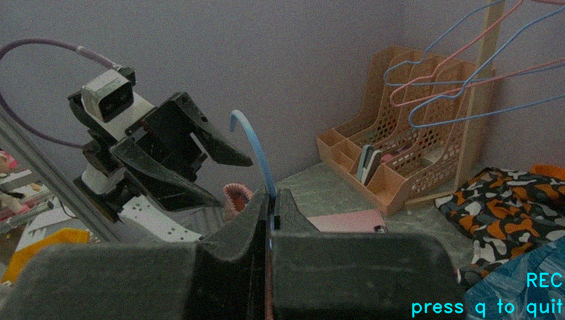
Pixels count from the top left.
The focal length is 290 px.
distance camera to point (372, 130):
0.912 meters.
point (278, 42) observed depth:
0.748 meters.
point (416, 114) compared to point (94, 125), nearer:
Point (94, 125).
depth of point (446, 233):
0.650 meters.
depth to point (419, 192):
0.734 meters.
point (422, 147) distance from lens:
0.811 meters.
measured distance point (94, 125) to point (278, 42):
0.515 meters.
